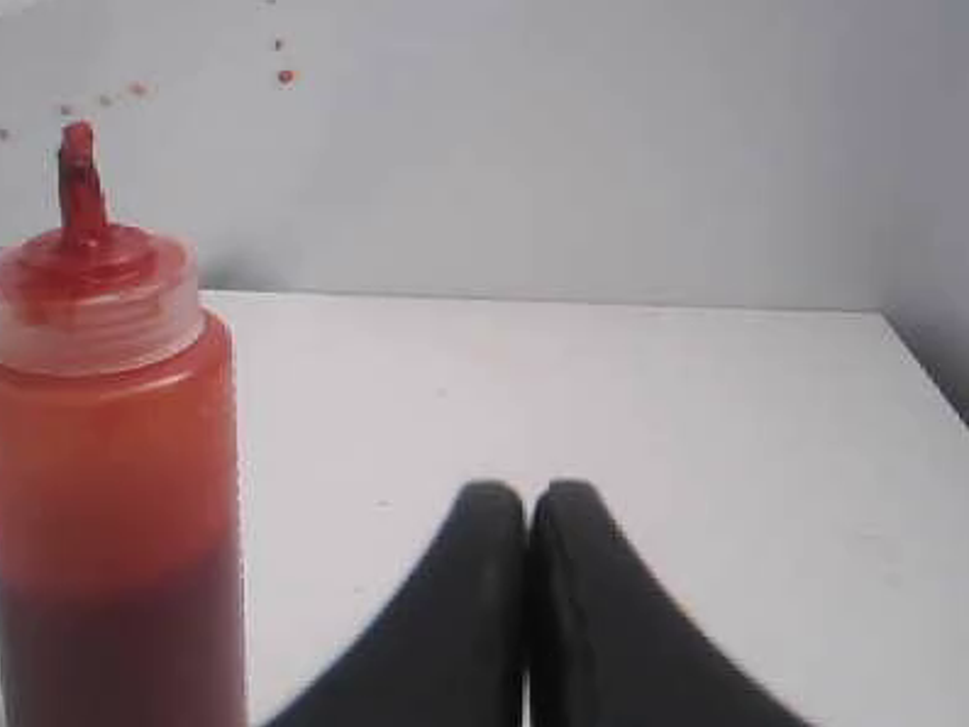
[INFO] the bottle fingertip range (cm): 22.2
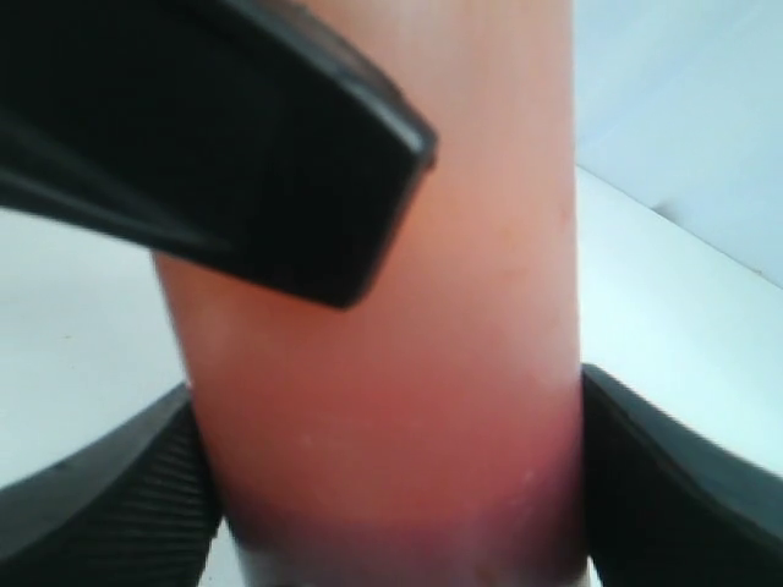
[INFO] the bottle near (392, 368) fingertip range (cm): 4.7
